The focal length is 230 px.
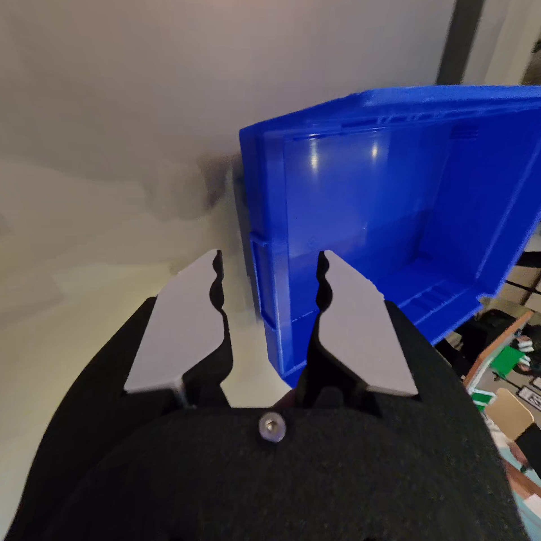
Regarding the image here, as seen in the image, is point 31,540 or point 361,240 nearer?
point 31,540

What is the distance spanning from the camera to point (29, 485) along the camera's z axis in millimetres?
44

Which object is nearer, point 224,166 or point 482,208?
point 224,166

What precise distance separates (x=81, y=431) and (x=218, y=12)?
191 millimetres

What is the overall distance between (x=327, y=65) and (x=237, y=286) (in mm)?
183

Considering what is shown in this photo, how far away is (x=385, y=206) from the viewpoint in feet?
0.849

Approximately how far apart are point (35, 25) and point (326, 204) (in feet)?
0.644

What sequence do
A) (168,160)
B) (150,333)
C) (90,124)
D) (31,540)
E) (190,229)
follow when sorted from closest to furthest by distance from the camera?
1. (31,540)
2. (150,333)
3. (90,124)
4. (168,160)
5. (190,229)

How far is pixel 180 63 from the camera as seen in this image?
0.124 metres

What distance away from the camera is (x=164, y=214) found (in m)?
0.152

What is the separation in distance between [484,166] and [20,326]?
43.6 cm

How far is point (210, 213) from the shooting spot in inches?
6.60

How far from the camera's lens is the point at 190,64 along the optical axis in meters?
0.126

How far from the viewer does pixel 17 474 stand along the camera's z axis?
6.88 inches

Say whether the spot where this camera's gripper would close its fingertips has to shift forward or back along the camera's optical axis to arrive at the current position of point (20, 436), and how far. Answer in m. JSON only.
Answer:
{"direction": "forward", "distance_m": 0.022}

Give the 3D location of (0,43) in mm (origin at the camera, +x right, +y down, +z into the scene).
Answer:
(-111, -94, 94)

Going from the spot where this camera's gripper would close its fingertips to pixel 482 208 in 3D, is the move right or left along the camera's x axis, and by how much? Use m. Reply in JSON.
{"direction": "right", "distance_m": 0.249}

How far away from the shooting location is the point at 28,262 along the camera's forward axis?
127 mm

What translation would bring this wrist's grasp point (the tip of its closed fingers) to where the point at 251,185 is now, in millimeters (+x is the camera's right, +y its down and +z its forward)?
(-12, -41, -6)

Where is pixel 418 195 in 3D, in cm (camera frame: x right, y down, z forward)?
(18.5, -9.4, 28.3)

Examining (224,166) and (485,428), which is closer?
(485,428)

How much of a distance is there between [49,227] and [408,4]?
11.66 inches

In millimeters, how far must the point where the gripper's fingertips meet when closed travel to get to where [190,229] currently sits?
66

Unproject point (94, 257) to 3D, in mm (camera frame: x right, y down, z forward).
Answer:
(-111, -8, 142)

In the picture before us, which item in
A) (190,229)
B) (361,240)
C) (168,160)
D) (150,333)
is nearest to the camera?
(150,333)

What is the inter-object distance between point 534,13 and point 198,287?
0.463 metres

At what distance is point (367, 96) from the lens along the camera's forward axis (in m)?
0.077
